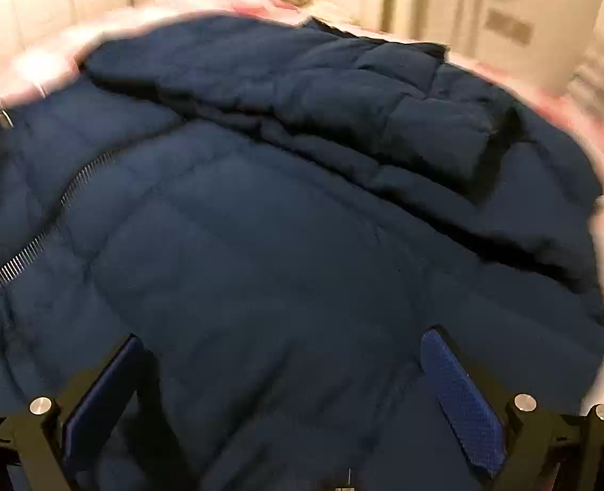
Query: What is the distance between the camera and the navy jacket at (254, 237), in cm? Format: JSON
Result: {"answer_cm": 14.9}
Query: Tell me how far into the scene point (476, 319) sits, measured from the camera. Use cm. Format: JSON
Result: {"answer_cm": 12.3}
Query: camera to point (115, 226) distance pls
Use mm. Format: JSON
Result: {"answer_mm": 150}
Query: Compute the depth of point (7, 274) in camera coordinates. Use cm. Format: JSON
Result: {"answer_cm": 12.8}
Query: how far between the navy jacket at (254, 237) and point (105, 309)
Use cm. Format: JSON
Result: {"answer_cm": 7.5}
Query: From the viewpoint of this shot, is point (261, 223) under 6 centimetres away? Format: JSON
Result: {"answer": false}
